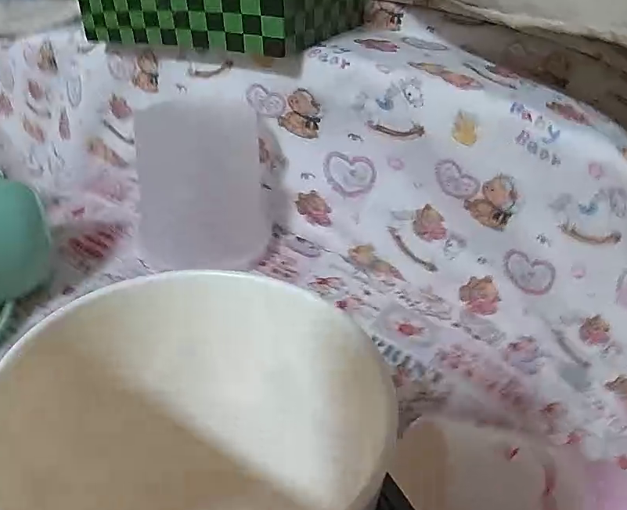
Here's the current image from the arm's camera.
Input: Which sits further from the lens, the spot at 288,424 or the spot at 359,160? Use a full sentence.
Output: Of the pair the spot at 359,160 and the spot at 288,424, the one farther out is the spot at 359,160.
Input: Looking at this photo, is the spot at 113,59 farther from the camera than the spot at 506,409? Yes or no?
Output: yes
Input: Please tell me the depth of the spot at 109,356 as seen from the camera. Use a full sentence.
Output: In camera coordinates, the spot at 109,356 has a depth of 4.4 inches.
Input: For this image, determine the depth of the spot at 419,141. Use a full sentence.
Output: In camera coordinates, the spot at 419,141 has a depth of 11.1 inches.
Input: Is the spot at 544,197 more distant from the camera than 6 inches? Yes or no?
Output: yes
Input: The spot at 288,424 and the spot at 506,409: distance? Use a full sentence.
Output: The straight-line distance between the spot at 288,424 and the spot at 506,409 is 7.8 inches.
